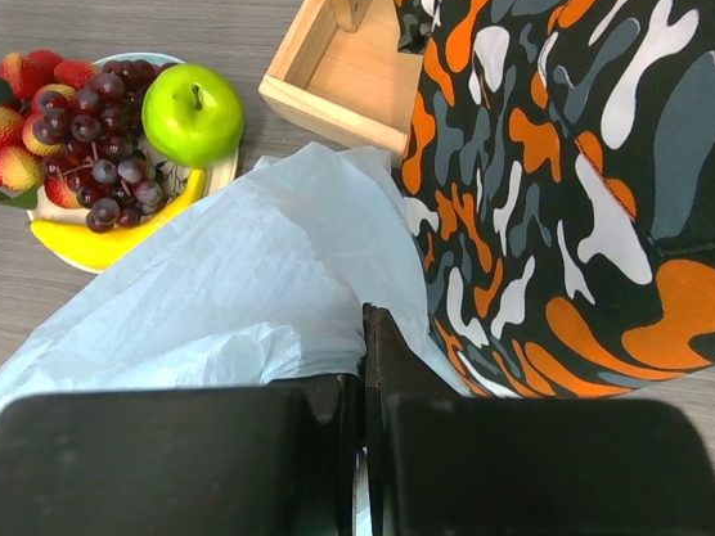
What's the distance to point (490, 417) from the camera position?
1.3 in
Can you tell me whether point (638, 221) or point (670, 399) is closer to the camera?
point (638, 221)
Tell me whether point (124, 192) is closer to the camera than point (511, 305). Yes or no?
no
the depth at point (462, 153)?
11.4 in
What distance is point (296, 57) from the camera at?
16.0 in
